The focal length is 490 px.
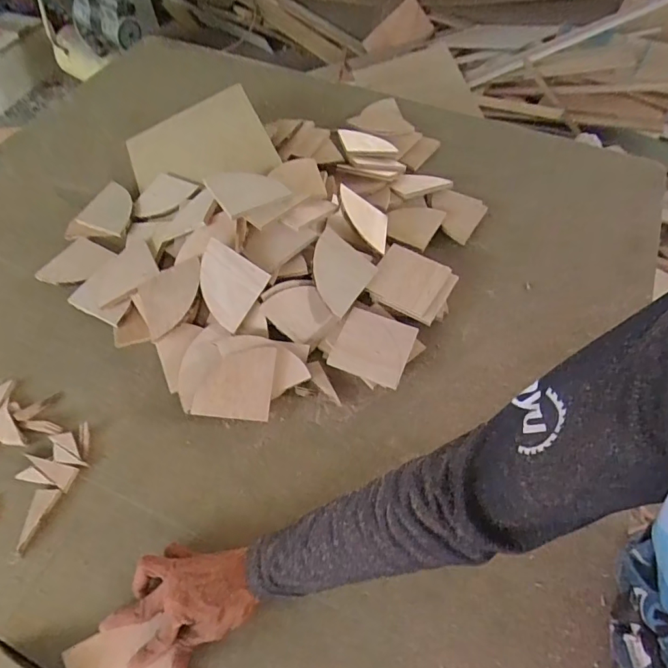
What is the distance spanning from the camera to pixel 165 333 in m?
0.668

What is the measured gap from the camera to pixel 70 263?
79.0 centimetres

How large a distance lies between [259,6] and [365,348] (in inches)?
88.50

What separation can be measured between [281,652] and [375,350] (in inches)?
14.43

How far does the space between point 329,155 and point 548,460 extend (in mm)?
740

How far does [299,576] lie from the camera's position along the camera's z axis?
466mm

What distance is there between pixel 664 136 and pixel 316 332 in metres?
1.340

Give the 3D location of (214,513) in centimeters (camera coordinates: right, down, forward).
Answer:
(-14.3, 21.5, 58.4)

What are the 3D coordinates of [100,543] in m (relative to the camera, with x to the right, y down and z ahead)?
(-0.270, 0.242, 0.563)

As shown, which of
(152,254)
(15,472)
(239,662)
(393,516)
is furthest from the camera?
(152,254)

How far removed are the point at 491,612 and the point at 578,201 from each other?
0.665 m

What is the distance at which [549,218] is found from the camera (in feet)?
2.711

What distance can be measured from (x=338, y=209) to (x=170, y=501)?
47.2 centimetres

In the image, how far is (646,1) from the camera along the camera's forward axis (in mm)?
1244

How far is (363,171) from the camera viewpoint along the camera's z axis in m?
0.867

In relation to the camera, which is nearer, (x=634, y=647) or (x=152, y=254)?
(x=634, y=647)

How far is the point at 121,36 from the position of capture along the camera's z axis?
212.6 centimetres

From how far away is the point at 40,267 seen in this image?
2.571 ft

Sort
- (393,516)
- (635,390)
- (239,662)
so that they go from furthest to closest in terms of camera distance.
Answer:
(239,662)
(393,516)
(635,390)

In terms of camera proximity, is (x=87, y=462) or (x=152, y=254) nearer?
(x=87, y=462)

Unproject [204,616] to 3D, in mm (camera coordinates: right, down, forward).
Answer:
(-126, 275, 473)

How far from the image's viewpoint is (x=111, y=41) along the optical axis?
84.55 inches

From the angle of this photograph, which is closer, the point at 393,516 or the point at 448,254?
the point at 393,516
